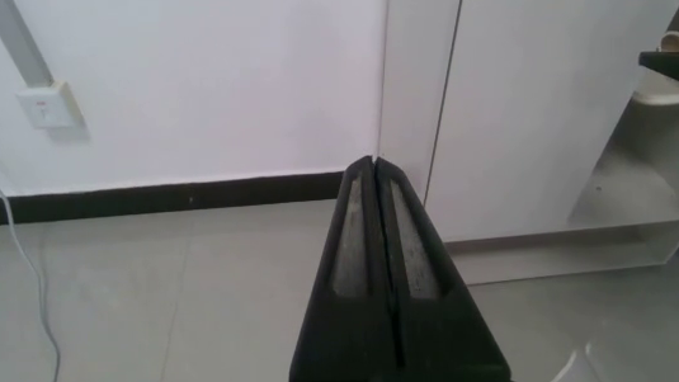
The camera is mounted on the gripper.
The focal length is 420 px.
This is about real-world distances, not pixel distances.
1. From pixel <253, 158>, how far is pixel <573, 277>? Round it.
Approximately 59 cm.
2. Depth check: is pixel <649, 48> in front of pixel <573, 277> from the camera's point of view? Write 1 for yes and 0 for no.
1
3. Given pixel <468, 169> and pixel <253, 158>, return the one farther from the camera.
Pixel <253, 158>.
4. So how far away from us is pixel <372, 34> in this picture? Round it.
Approximately 62 cm.
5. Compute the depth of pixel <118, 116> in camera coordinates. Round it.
Approximately 65 cm.
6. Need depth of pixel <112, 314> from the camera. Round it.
Approximately 64 cm.
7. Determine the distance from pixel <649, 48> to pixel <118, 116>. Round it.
Approximately 71 cm.
